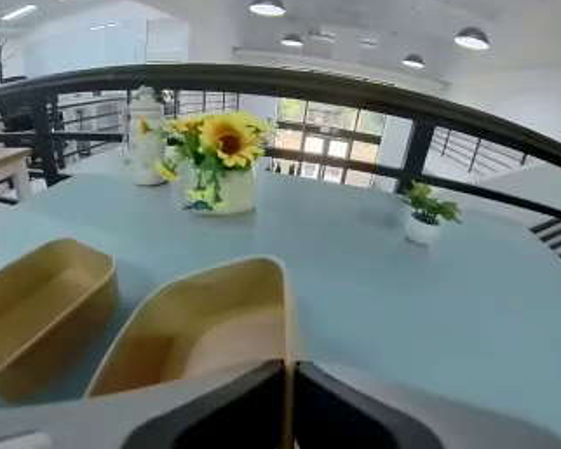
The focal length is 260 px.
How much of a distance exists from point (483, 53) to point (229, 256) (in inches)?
242.78

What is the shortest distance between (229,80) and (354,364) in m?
0.728

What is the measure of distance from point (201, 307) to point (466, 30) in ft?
15.534

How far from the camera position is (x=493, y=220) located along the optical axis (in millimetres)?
600

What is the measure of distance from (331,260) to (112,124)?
432.9 cm

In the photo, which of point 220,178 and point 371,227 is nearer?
point 220,178

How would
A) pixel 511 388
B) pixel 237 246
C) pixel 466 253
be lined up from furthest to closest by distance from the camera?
pixel 466 253 → pixel 237 246 → pixel 511 388

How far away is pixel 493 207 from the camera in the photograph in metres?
0.749

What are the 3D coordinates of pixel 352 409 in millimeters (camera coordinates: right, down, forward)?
(21, 55, 67)

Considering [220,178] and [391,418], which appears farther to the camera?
[220,178]

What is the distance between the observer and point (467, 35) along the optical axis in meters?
2.796

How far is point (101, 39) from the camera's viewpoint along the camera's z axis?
407.6 cm

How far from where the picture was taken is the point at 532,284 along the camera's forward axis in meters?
0.347

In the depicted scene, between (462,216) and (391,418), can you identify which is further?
(462,216)

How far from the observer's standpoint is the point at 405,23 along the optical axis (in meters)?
4.230

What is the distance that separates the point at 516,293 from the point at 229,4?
6.246 m

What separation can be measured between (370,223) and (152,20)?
19.600 ft

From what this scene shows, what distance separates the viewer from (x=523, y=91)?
2.987m

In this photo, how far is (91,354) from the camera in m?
0.190

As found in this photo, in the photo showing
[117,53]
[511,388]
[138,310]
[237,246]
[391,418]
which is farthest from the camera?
[117,53]

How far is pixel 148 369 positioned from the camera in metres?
0.152

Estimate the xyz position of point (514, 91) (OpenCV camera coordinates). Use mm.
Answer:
(3776, -2225, 3168)

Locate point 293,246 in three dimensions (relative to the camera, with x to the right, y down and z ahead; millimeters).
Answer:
(19, 32, 382)
